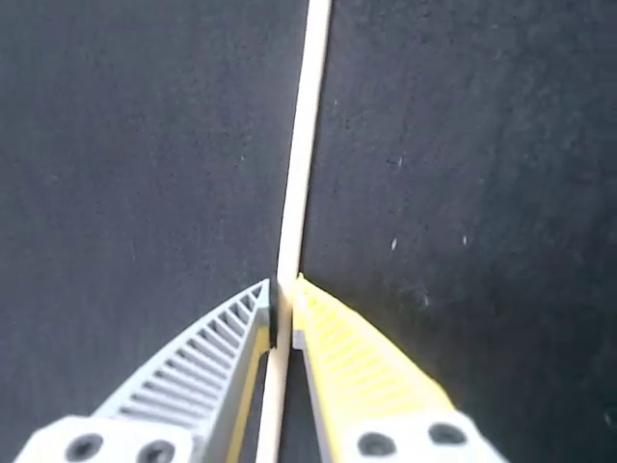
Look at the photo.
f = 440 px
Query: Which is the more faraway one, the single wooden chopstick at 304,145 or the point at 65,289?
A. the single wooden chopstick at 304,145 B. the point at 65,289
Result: B. the point at 65,289
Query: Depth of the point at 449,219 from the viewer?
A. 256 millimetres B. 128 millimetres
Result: B. 128 millimetres
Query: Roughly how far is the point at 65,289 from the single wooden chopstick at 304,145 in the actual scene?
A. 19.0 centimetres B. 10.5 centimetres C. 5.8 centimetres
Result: B. 10.5 centimetres
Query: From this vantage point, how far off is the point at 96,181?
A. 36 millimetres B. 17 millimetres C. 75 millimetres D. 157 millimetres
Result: D. 157 millimetres
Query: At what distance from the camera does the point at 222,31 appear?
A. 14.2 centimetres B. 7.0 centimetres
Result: A. 14.2 centimetres
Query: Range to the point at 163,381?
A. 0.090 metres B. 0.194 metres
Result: A. 0.090 metres
